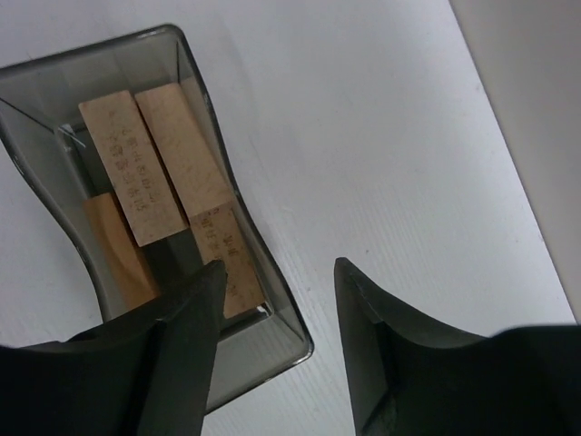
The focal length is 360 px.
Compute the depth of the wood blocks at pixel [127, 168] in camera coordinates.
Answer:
175 mm.
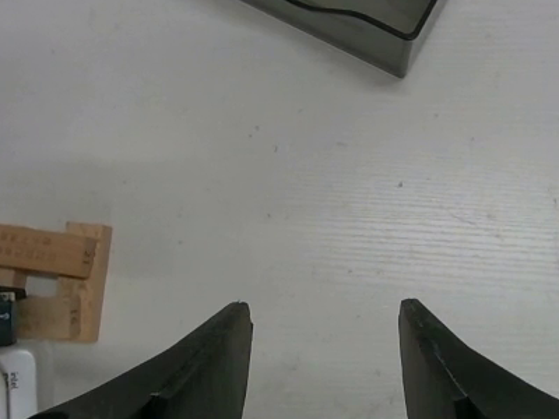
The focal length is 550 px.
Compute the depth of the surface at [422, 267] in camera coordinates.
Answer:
338 mm.
